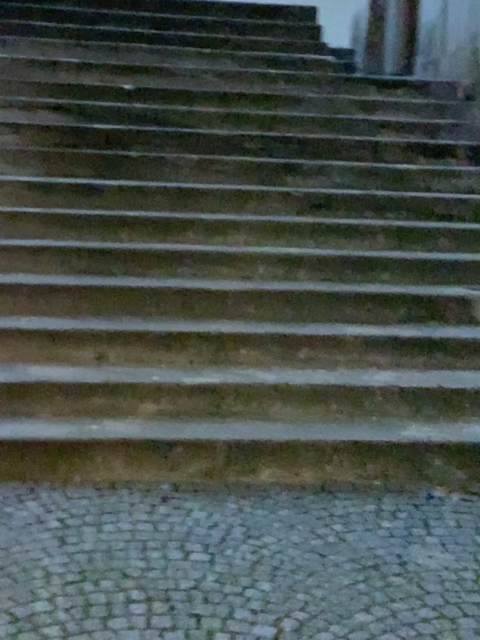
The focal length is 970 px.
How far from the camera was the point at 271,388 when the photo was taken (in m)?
4.14

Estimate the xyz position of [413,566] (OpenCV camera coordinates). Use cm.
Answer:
(54, 76, 308)

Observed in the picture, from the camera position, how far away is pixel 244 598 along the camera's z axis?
2.80 meters

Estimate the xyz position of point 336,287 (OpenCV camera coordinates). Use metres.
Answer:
(0.47, -0.16, 4.78)

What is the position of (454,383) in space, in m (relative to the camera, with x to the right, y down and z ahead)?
(0.93, 0.27, 4.24)

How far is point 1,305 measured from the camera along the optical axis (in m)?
4.38

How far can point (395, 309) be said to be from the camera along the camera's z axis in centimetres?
466

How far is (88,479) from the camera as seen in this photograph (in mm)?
3673

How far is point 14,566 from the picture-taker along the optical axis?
288 centimetres

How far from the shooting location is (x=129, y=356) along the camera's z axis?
4.19 meters

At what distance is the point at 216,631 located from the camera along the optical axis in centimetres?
260

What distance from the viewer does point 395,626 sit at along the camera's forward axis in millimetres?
2685
